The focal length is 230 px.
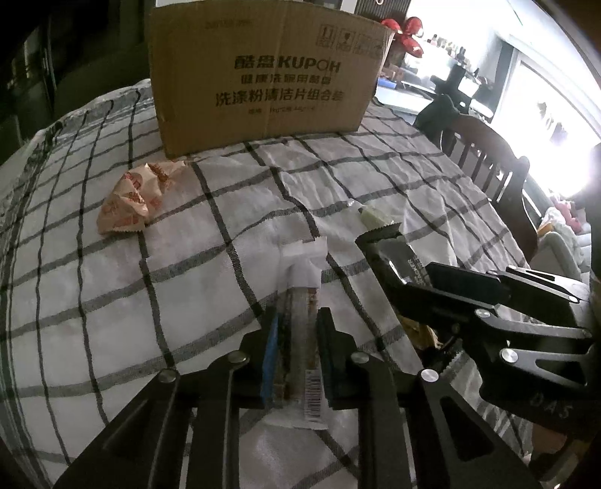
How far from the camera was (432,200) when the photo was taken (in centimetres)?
21.3

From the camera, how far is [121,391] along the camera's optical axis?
86 mm

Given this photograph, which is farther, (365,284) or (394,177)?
(394,177)

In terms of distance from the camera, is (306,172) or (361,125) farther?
(361,125)

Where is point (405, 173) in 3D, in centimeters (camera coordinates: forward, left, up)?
(23.0, -12.2, 9.3)

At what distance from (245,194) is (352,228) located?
3.39 inches

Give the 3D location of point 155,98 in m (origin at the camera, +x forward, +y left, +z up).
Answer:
(0.125, 0.113, 0.125)

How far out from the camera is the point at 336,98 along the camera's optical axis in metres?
0.201

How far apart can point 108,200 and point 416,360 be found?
9.32 inches

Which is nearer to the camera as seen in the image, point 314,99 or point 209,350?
point 209,350

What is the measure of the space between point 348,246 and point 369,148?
0.157m

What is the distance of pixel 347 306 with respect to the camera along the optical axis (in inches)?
5.40

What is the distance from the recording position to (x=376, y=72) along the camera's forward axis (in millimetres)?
181

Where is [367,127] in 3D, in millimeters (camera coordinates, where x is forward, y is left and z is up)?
(282, -99, 182)

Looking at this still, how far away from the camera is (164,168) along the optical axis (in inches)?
5.25

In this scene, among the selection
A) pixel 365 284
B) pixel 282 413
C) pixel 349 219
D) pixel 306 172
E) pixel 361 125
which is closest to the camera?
pixel 282 413

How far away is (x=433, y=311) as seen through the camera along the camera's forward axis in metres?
0.090

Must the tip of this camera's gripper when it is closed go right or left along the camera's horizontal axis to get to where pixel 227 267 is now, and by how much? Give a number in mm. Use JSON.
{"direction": "left", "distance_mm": 43}

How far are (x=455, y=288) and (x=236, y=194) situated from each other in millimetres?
166

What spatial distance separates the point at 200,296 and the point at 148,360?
5.1 centimetres

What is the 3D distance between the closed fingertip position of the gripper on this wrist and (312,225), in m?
0.066

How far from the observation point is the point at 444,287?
119 mm

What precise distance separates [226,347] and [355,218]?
0.131 metres

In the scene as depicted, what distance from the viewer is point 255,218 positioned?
6.33 inches

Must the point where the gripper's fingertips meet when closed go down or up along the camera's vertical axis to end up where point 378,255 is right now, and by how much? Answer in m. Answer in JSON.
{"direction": "up", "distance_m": 0.035}

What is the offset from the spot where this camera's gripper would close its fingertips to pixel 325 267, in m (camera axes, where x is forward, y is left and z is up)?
(0.019, -0.018, 0.027)

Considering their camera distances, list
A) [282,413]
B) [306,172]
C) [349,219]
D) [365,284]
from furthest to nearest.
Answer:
[306,172], [349,219], [365,284], [282,413]
